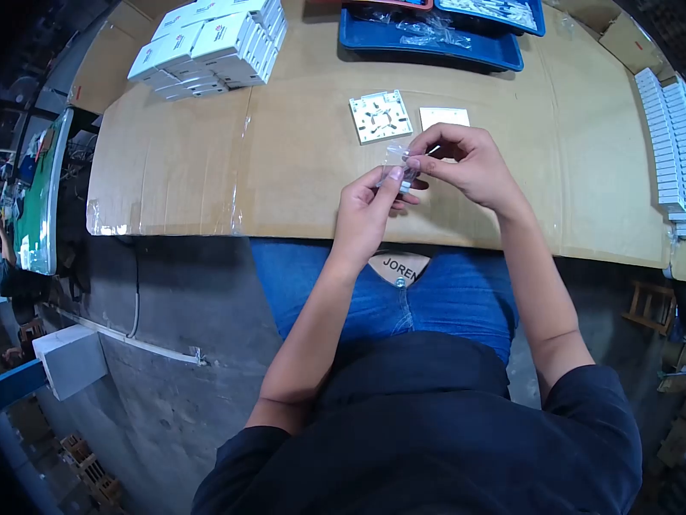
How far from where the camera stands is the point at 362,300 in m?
0.451

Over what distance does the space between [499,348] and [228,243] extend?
3.795 feet

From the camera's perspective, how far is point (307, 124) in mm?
413

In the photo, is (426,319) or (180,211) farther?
(180,211)

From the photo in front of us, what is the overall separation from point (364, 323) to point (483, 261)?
9.81 inches

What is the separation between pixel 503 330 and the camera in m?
0.399

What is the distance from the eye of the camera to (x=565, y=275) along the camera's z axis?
2.751ft

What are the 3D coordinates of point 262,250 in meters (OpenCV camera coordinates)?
(-0.156, -0.014, 0.498)

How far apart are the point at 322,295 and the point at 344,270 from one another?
45 mm

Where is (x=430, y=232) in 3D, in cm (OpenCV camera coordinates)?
(14.1, -4.0, 41.1)

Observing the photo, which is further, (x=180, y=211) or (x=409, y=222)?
(x=180, y=211)

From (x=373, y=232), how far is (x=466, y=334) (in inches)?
9.58

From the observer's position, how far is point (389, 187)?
294 millimetres

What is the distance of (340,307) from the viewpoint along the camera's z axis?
0.348 meters

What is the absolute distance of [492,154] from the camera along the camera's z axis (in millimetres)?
233

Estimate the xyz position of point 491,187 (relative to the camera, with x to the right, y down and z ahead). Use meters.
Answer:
(0.160, -0.078, 0.249)

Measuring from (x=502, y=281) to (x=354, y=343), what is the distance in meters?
0.285

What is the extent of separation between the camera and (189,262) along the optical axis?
1231mm

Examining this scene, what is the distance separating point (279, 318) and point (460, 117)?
491 mm

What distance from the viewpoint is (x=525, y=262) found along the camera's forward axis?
0.296 meters
